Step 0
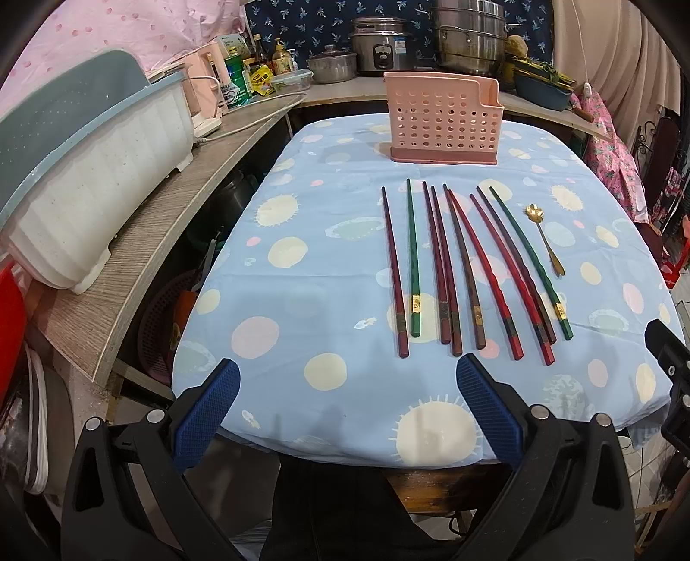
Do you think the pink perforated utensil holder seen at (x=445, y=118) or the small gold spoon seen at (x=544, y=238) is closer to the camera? The small gold spoon
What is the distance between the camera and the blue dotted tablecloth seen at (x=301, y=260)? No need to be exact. About 292 mm
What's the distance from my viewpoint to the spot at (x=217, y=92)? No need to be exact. About 558 mm
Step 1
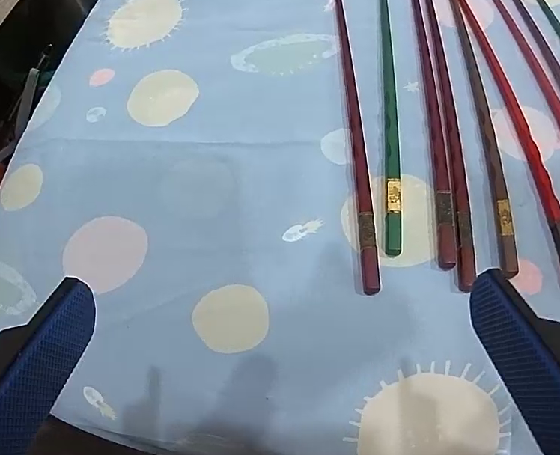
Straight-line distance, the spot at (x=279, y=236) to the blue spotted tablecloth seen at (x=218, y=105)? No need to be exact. About 95 mm
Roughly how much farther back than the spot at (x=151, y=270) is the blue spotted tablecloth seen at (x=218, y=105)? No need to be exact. About 42 mm
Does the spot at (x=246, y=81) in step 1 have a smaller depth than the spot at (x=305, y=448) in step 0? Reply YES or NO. NO
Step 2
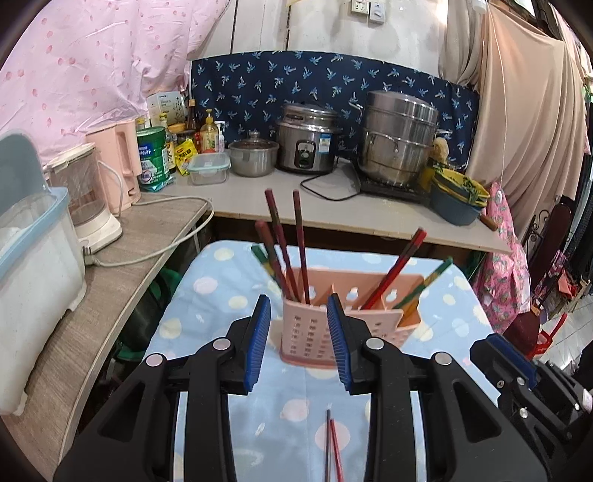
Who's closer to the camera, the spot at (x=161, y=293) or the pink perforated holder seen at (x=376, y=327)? The pink perforated holder seen at (x=376, y=327)
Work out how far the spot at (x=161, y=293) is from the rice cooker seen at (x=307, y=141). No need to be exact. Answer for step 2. About 694 mm
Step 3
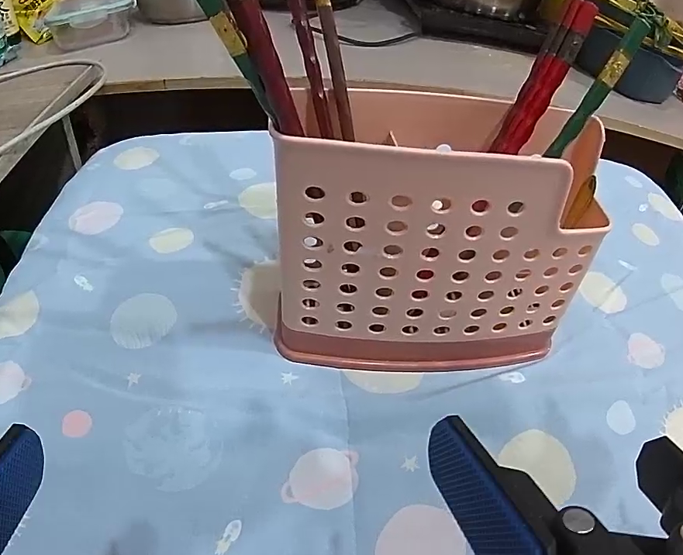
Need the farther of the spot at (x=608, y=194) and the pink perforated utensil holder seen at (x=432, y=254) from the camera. The spot at (x=608, y=194)
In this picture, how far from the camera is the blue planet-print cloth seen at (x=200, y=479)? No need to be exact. About 225 mm
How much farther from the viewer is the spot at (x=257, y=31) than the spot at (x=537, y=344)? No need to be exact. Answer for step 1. About 216 mm
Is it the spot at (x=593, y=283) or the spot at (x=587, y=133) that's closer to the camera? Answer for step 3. The spot at (x=587, y=133)
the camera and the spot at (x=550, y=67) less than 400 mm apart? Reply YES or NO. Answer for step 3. YES
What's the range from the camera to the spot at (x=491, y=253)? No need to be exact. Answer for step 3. About 230 mm
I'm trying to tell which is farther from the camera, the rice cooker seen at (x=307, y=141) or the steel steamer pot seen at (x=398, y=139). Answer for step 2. The rice cooker
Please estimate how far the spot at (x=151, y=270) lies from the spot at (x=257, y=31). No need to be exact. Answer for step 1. About 178 mm
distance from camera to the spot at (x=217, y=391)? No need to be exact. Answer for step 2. About 53 mm
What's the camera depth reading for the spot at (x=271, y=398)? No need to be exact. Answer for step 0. About 200 mm
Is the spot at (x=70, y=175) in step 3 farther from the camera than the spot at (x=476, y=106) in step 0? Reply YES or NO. YES
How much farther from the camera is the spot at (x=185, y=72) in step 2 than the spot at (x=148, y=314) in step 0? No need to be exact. 277 mm
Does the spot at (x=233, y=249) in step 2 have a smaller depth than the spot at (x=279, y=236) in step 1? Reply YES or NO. NO
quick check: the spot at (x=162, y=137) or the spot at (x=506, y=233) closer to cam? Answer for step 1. The spot at (x=506, y=233)
